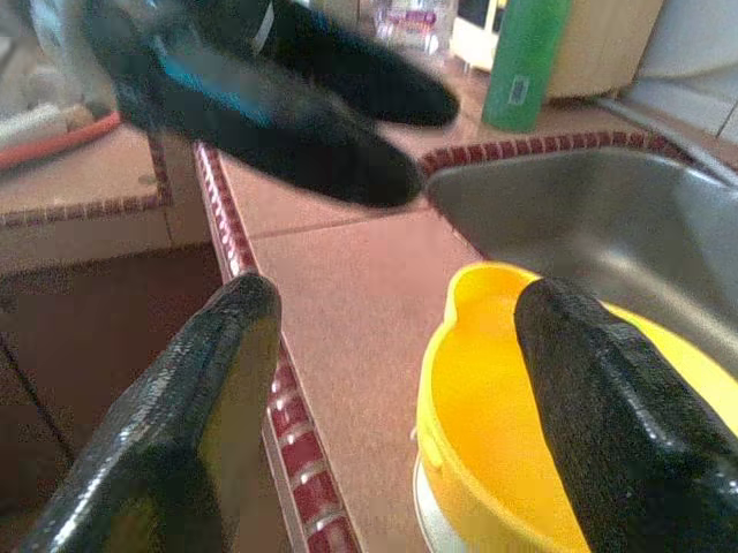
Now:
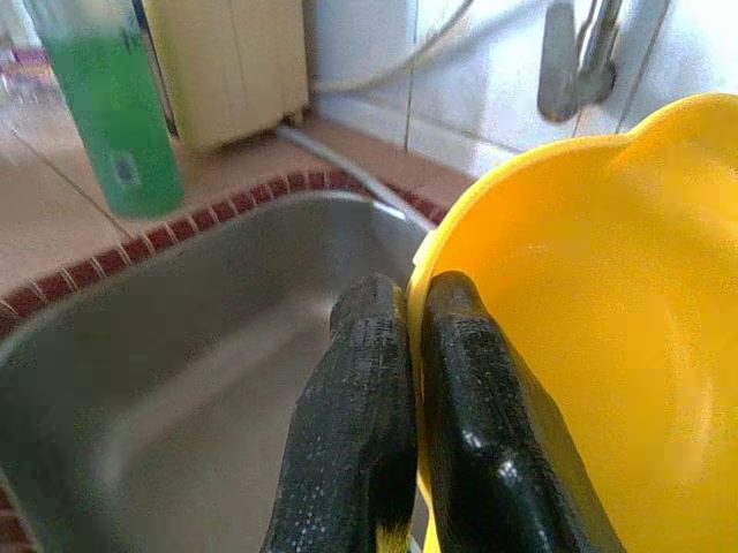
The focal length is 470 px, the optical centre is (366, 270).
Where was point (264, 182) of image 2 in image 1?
[595, 131]
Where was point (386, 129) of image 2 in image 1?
[702, 116]
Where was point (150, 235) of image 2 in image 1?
[515, 142]
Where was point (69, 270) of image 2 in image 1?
[467, 147]
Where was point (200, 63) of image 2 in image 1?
[582, 29]
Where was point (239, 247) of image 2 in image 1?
[561, 174]
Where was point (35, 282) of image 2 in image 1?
[449, 147]
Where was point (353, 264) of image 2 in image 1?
[641, 218]
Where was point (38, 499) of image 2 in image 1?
hidden
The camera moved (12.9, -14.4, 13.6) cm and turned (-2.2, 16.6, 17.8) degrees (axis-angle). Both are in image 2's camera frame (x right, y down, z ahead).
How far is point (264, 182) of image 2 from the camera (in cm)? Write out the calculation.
Match in image 1: (595, 131)
Lens distortion: small
With the camera's turn undone = (595, 131) rotated by (2.2, -16.6, -17.8) degrees = (397, 83)
Disparity in x = 397 − 264 = 133 px
Pixels from centre = 397 − 366 = 31 px
Depth = (focal length × move right − pixels from centre × move ahead) ÷ disparity = (470 × 12.9 − 31 × 13.6) ÷ 133 = (6063 − 421.6) ÷ 133 = 5641.4 ÷ 133 = 42.4 cm
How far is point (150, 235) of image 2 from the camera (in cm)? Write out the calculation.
Match in image 1: (515, 142)
Lens distortion: small
With the camera's turn undone = (515, 142) rotated by (2.2, -16.6, -17.8) degrees = (330, 109)
Disparity in x = 330 − 150 = 180 px
Pixels from centre = 330 − 366 = -36 px
Depth = (focal length × move right − pixels from centre × move ahead) ÷ disparity = (470 × 12.9 − (-36) × 13.6) ÷ 180 = (6063 − (-489.6)) ÷ 180 = 6552.6 ÷ 180 = 36.4 cm
